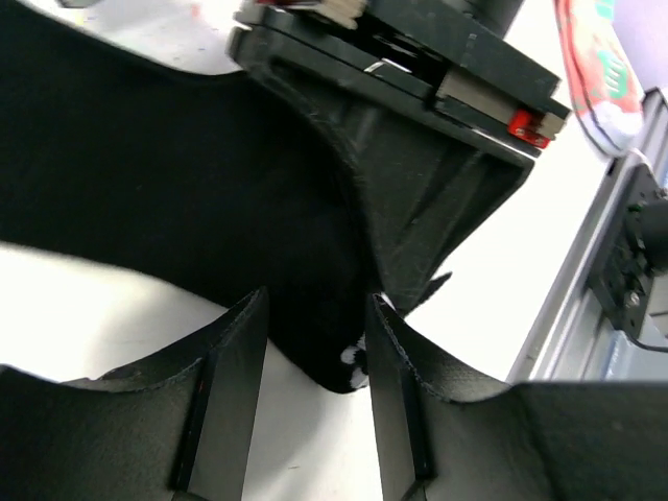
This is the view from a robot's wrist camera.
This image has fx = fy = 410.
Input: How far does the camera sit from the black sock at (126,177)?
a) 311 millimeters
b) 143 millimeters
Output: b)
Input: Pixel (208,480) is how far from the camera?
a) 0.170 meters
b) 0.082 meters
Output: b)
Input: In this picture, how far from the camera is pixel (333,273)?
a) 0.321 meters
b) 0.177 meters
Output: b)
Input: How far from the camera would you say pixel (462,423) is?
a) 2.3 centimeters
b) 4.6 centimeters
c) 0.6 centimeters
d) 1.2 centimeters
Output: b)
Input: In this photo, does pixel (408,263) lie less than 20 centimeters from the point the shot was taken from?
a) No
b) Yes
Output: b)
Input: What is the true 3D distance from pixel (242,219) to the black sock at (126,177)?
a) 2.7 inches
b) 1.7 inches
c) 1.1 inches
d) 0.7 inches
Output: b)
